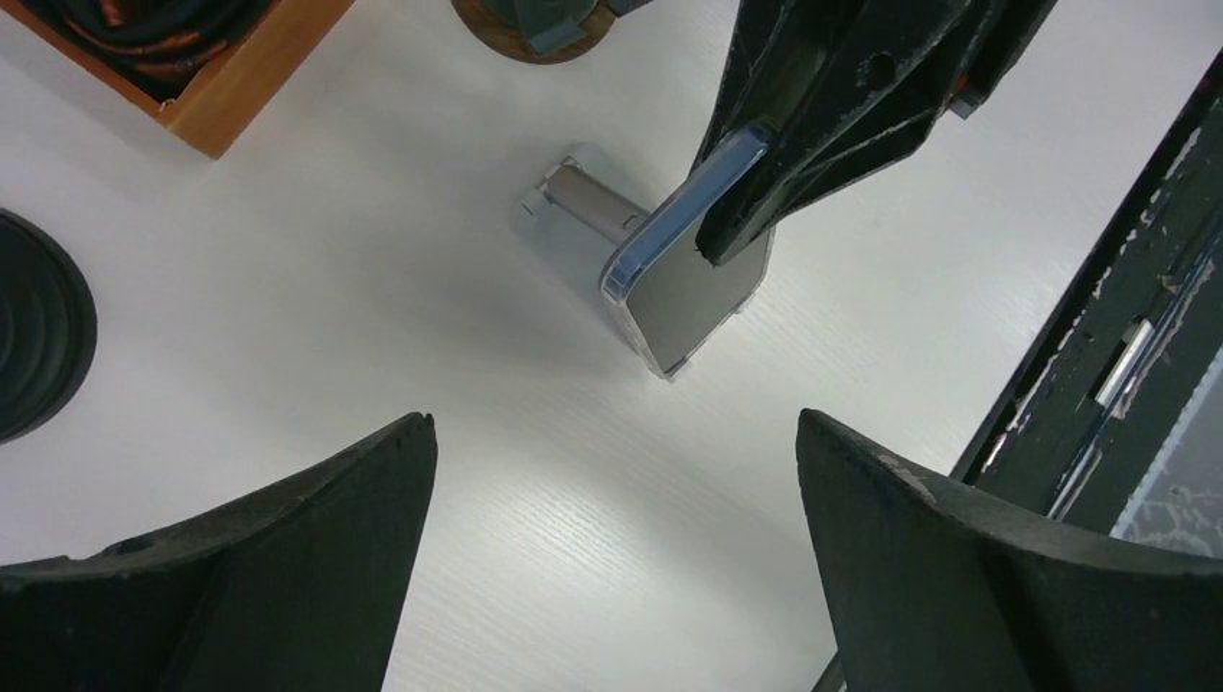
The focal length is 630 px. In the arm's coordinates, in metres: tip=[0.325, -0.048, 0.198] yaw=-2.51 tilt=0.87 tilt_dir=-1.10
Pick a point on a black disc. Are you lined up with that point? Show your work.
Black disc: pixel (48, 317)
Where the gripper would land if lowered straight down: (548, 373)
Error right in the picture ≈ -0.220 m
Error up in the picture ≈ 0.030 m
Picture right, in the arm's axes = (cos(yaw), sin(yaw)) = (cos(-2.51), sin(-2.51)) = (-0.807, -0.590)
Picture up, in the arm's axes = (-sin(yaw), cos(yaw)) = (0.590, -0.807)
Move = error right * picture right + error up * picture up = -0.220 * (-0.807, -0.590) + 0.030 * (0.590, -0.807) = (0.195, 0.106) m
Target = tip + move = (0.325, -0.048) + (0.195, 0.106) = (0.520, 0.058) m
Distance to move = sqrt(0.195^2 + 0.106^2) = 0.222 m
Lined up (within 0.02 m)? 0.222 >= 0.02, so no
